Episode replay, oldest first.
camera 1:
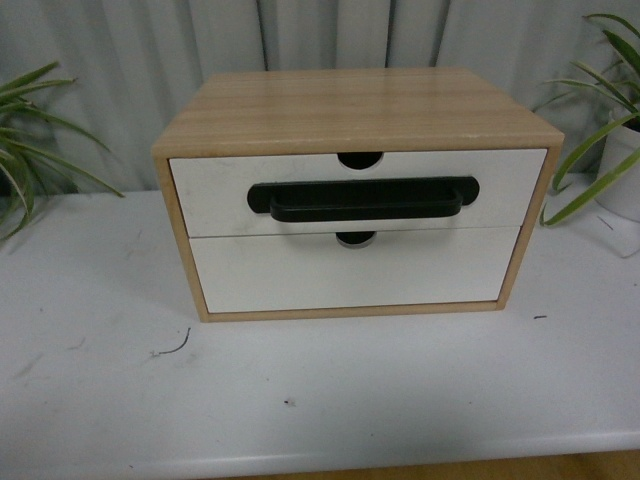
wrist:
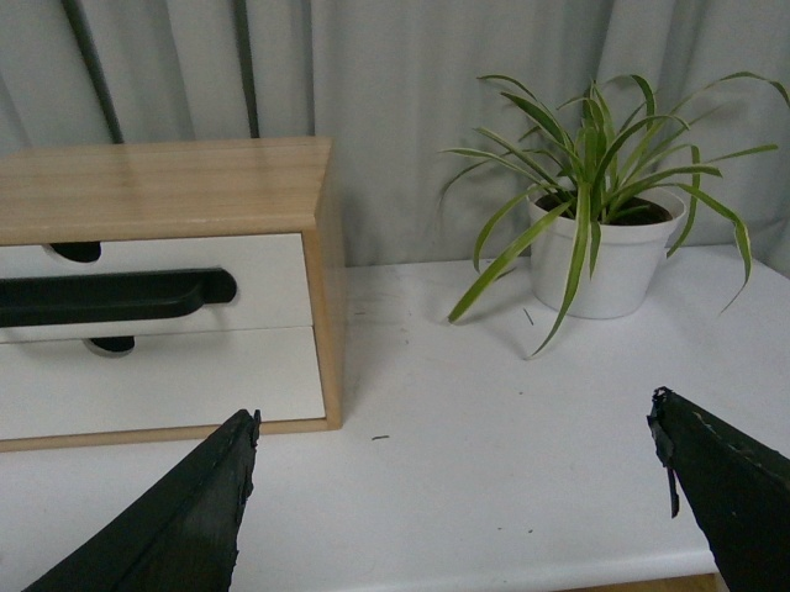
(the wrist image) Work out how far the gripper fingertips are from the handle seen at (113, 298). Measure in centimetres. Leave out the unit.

32.3

